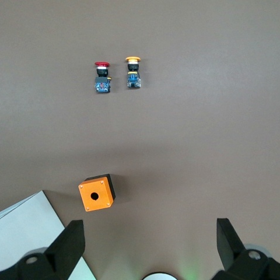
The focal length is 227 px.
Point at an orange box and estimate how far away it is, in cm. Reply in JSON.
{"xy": [97, 192], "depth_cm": 60.2}
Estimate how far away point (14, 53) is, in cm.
60.9
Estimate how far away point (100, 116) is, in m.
0.635
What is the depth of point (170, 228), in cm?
68.8
